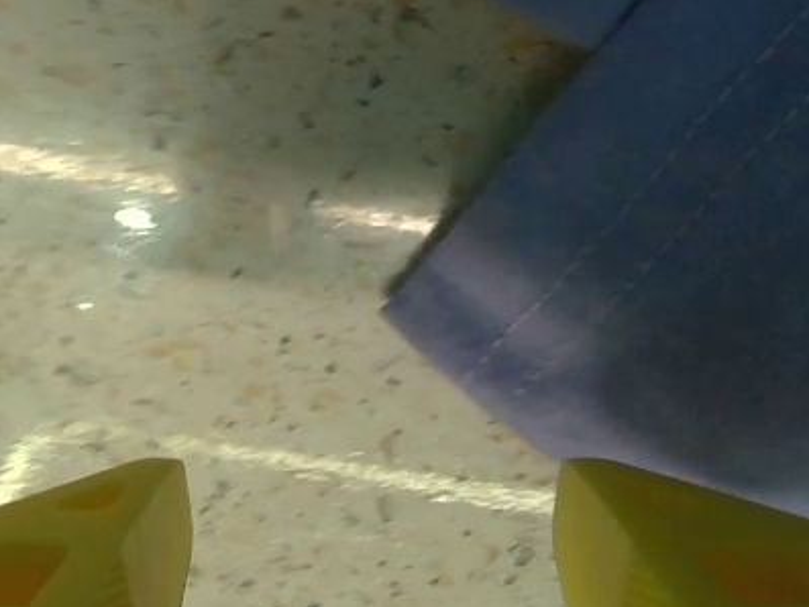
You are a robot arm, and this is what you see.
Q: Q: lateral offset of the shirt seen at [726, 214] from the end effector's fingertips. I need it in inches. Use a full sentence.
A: Taken left-right from the claw, the shirt seen at [726, 214] is located 1.7 inches to the right.
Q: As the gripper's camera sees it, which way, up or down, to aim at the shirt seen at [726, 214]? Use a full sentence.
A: Pointing the TCP at the shirt seen at [726, 214] means moving it in the image up.
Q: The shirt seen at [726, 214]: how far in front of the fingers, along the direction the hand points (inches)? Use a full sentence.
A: The approach-axis offset between the TCP and the shirt seen at [726, 214] is 0.7 inches.
